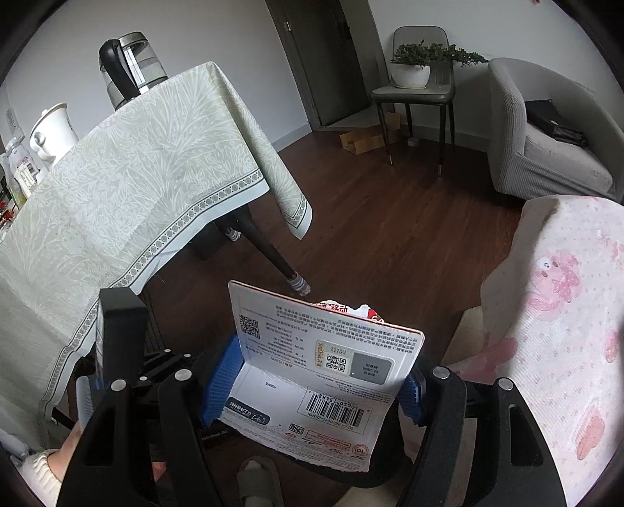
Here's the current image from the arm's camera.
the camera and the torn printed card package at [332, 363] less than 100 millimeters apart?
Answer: yep
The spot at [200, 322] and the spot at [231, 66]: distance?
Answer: 1746 millimeters
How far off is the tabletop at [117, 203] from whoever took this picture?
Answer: 281 millimeters
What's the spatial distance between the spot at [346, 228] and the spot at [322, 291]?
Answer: 313 millimeters
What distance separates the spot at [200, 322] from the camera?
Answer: 862 millimeters
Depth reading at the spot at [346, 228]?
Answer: 976 millimeters
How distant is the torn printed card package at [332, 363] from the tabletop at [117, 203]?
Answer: 398 millimeters
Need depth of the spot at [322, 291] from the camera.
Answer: 801 millimeters
